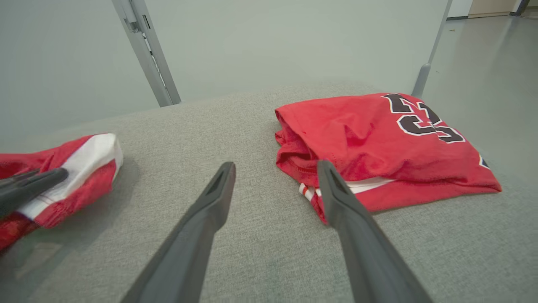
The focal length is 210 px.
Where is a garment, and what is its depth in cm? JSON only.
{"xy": [408, 163], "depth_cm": 18.2}
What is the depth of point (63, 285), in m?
0.152
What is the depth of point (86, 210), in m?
0.202
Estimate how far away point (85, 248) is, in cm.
17.4
